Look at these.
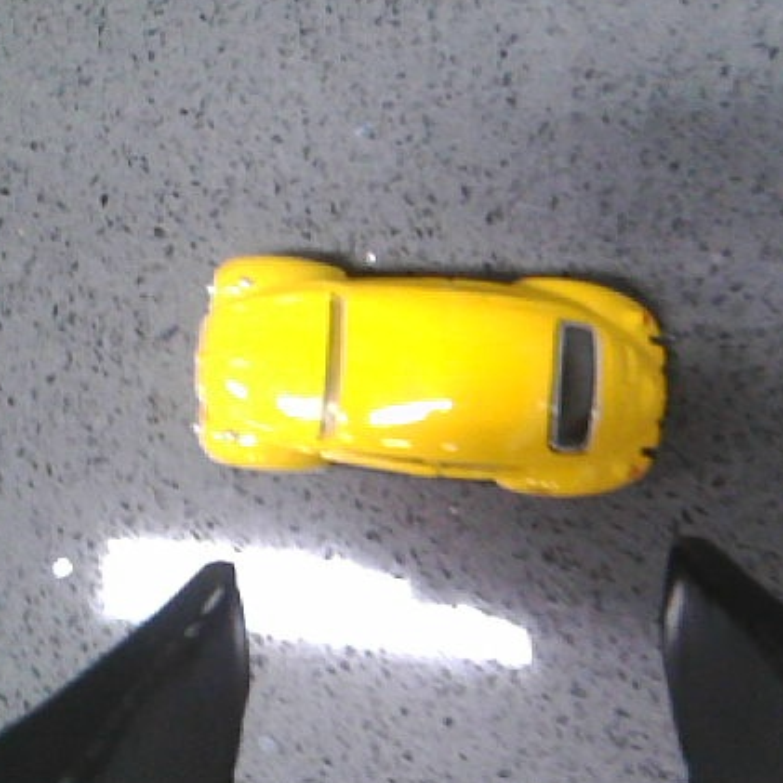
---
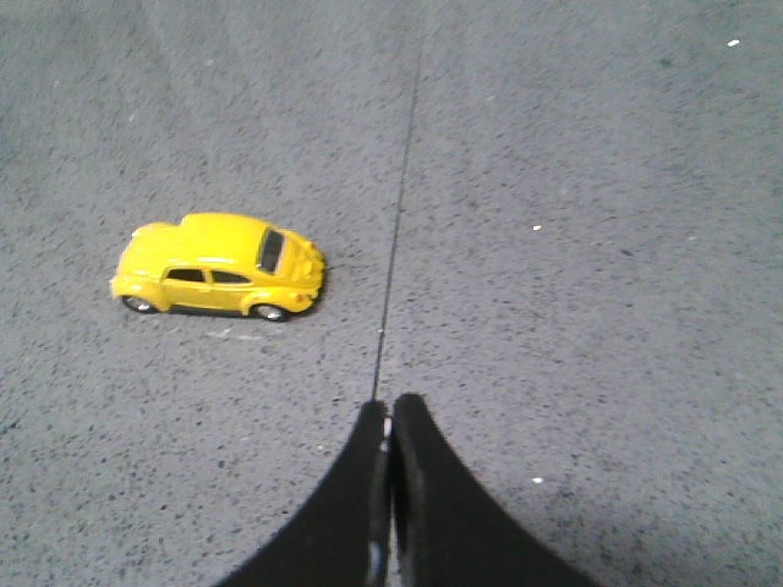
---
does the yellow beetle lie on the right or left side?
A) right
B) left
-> B
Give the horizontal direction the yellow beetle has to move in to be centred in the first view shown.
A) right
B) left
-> B
